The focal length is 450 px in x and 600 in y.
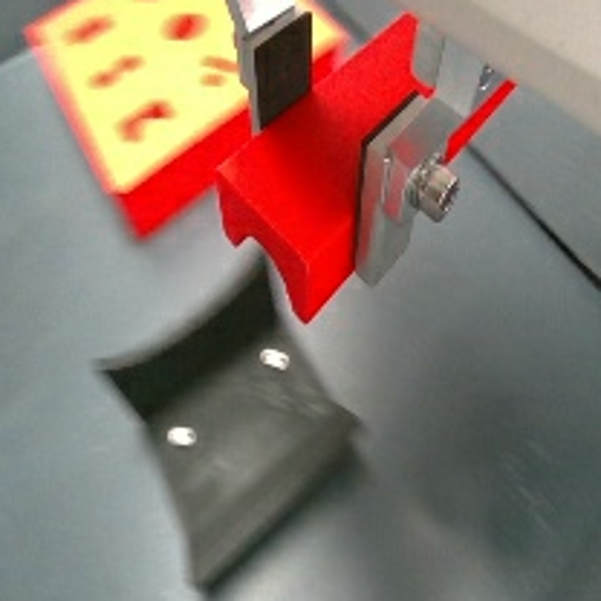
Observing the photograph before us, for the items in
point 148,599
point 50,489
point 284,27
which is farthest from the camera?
point 50,489

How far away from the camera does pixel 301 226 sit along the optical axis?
5.11 inches

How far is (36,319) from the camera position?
374mm

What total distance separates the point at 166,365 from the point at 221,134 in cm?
16.8

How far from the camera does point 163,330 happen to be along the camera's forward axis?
1.175ft

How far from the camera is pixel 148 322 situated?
36.3 centimetres

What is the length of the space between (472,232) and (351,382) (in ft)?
0.473

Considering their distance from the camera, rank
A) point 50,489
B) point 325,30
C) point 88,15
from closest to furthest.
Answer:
point 50,489 → point 325,30 → point 88,15

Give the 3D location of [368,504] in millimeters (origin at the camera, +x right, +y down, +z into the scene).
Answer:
(44, 99, 292)

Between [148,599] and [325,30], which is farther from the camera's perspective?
[325,30]

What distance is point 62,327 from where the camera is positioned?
368mm

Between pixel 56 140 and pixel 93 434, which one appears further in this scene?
pixel 56 140

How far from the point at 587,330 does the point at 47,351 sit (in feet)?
1.359

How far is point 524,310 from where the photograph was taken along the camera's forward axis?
1.107 ft

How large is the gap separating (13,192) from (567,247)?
500 mm

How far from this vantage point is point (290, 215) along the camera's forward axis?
0.131 m

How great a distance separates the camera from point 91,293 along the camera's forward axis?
0.379 meters

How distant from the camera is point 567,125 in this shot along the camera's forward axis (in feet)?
1.134

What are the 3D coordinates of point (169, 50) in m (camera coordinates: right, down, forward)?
(-0.125, -0.179, 0.425)

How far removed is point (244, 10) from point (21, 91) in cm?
48.3

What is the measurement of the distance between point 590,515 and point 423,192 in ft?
0.830

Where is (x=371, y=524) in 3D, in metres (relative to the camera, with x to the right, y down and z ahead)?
(0.045, 0.107, 0.287)

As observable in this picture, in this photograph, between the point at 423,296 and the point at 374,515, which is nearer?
the point at 374,515
